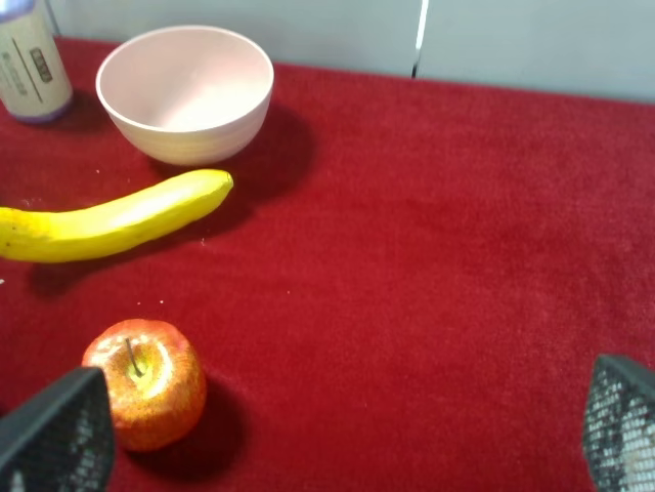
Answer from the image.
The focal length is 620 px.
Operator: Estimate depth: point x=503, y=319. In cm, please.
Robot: 47.6
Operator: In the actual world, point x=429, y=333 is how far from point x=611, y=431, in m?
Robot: 0.363
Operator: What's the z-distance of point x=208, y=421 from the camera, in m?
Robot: 0.417
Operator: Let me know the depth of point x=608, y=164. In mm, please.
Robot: 588
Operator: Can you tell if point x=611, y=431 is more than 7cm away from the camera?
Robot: yep
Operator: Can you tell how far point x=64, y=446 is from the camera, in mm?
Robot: 93
